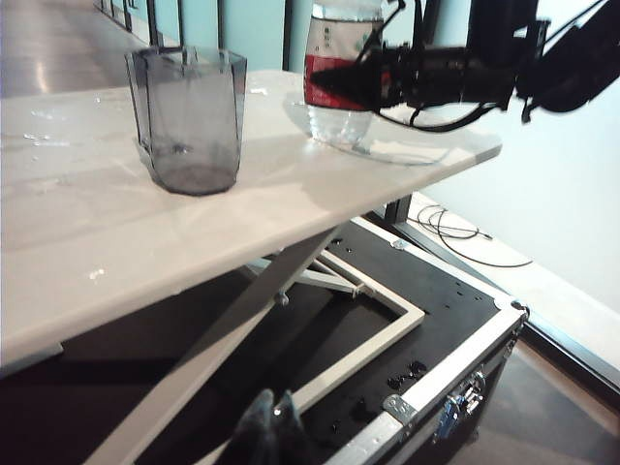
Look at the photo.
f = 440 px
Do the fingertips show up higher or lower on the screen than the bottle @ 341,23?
The fingertips are lower in the picture.
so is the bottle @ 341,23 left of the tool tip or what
No
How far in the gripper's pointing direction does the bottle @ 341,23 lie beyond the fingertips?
Around 40.8 cm forward.
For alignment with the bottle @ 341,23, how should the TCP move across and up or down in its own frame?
The gripper should go 2.8 cm right and 5.0 cm up.
